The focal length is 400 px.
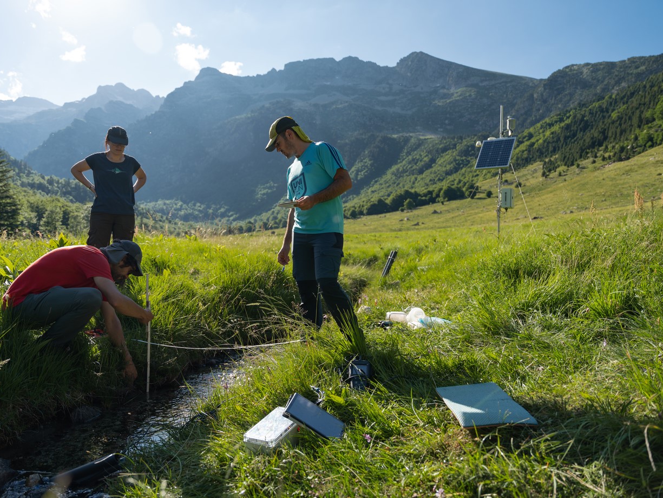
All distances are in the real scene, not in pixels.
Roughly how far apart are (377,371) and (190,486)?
1.58m

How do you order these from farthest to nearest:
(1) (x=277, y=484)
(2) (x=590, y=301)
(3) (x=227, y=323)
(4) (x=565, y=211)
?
(4) (x=565, y=211) → (3) (x=227, y=323) → (2) (x=590, y=301) → (1) (x=277, y=484)

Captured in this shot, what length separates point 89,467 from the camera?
2.80 metres

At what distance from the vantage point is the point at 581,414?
233 centimetres

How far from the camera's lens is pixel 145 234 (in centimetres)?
961

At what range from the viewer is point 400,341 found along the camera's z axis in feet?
12.9

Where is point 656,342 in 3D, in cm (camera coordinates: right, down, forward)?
(239, 69, 306)

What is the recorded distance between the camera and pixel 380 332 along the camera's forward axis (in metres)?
4.41

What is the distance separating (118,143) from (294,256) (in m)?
3.69

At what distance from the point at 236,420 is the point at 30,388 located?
191cm

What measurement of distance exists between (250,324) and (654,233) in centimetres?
536

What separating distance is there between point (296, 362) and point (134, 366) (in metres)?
2.08

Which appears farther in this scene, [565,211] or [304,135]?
[565,211]

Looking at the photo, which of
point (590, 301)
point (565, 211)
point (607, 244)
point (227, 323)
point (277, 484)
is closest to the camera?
point (277, 484)

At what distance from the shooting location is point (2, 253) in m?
5.41

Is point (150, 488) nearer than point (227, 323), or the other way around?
point (150, 488)

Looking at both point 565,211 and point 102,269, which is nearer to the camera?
point 102,269

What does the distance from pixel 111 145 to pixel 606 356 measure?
6.54 metres

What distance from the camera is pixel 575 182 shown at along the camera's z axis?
75579 millimetres

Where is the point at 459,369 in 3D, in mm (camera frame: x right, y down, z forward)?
(1015, 954, 3238)

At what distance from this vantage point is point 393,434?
2.53 meters

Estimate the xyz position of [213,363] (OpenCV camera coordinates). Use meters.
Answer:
(-1.60, 1.55, 5.41)

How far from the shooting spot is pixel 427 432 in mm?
2411
